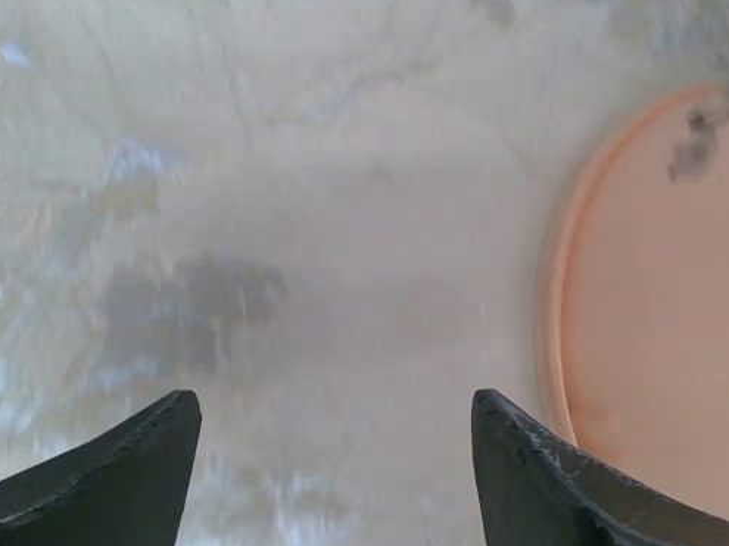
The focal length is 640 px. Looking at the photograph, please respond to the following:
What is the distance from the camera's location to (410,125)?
24.8 cm

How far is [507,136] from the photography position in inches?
10.48

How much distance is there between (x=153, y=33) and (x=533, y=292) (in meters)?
0.173

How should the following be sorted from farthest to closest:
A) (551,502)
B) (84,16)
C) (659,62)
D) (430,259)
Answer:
(659,62) > (430,259) > (84,16) > (551,502)

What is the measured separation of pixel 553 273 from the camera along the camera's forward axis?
0.860ft

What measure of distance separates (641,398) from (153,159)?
7.40 inches

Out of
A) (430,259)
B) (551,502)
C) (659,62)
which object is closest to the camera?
(551,502)

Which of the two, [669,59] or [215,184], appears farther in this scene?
[669,59]

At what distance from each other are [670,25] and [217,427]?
283mm

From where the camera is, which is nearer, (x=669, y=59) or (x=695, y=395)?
(x=695, y=395)

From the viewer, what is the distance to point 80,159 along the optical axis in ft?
0.657

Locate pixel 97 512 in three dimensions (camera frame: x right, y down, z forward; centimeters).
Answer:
(-3.8, 3.4, 8.9)

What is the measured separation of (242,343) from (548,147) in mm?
155

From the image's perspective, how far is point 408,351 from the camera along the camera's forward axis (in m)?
0.238

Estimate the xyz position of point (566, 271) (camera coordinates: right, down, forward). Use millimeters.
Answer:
(81, 0, 255)

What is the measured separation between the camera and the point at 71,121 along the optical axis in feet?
0.658

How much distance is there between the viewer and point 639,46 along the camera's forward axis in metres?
0.302

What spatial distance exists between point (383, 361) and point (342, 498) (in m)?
0.051

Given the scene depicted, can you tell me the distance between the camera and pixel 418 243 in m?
0.244

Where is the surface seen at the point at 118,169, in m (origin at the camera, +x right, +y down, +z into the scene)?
(-0.079, -0.033, 0.204)

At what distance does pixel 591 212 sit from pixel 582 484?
0.184 m

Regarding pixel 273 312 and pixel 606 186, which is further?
pixel 606 186

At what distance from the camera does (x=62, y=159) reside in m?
0.198
